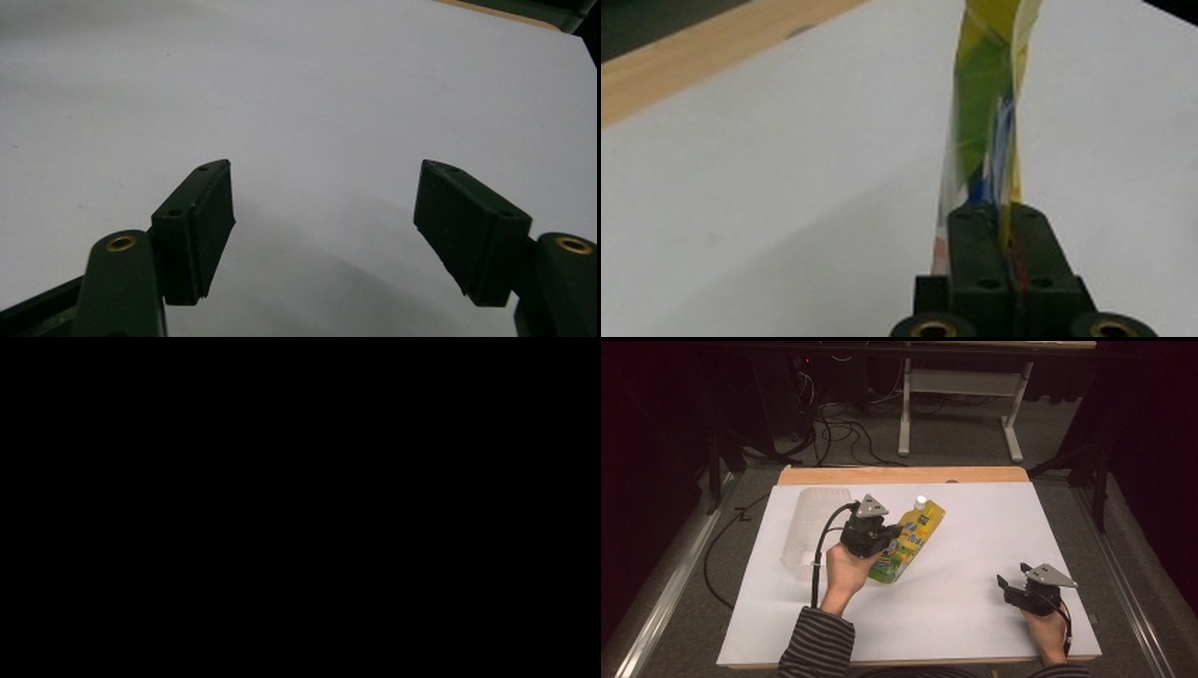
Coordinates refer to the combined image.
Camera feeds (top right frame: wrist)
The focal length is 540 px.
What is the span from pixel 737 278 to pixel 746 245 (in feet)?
0.069

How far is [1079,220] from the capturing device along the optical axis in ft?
1.046

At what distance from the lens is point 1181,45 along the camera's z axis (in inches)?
17.40

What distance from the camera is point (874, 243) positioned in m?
0.306

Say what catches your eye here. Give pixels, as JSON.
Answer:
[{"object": "pouch", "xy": [984, 101]}]

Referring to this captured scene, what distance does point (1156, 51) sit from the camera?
436mm

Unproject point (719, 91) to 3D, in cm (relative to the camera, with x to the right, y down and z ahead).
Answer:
(-12.4, -5.3, 39.0)

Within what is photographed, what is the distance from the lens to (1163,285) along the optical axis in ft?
0.950

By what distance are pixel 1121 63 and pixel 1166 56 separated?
0.044 metres

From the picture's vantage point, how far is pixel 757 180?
33.6 centimetres

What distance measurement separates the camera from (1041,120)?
0.376 metres

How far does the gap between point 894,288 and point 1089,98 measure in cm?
21.2

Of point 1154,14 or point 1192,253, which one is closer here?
point 1192,253

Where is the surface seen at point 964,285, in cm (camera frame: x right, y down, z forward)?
(1.0, 1.8, 8.2)

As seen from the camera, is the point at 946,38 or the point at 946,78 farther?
the point at 946,38

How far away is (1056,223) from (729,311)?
0.189 m

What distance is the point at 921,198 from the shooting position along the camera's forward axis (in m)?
0.329

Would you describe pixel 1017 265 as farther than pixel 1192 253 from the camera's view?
No
